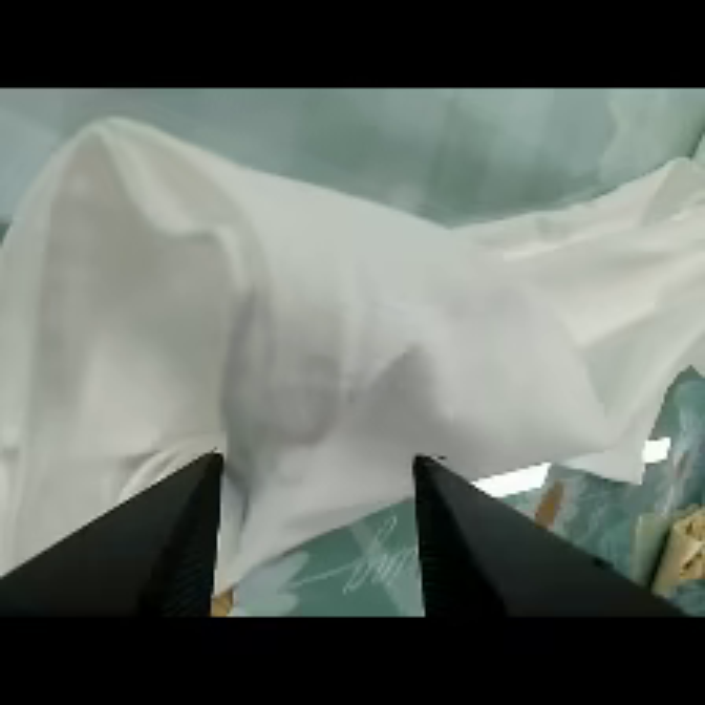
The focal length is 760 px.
<question>Taking depth into account, what's the distance between point (180,369) and point (627,492)?</question>
<answer>around 19.3 in</answer>
<question>I'm trying to figure out if point (140,180) or point (583,206) is closer to the camera. Which?</question>
<answer>point (140,180)</answer>
<question>What's the as-the-crow-flies distance from point (306,118) to point (583,206)?</question>
<answer>around 8.5 in</answer>
<question>From this vantage point, how far off is point (158,190)?</question>
<answer>around 8.4 in</answer>
